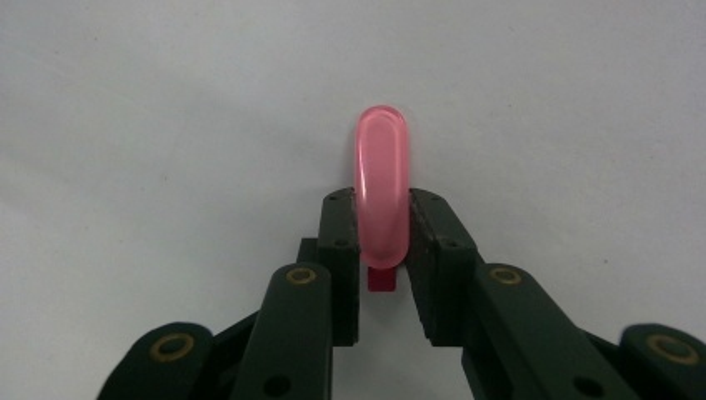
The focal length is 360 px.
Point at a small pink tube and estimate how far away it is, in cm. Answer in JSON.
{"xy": [380, 130], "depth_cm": 9.2}
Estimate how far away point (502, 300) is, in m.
0.063
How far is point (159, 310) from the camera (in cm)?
11.8
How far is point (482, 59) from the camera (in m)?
0.104
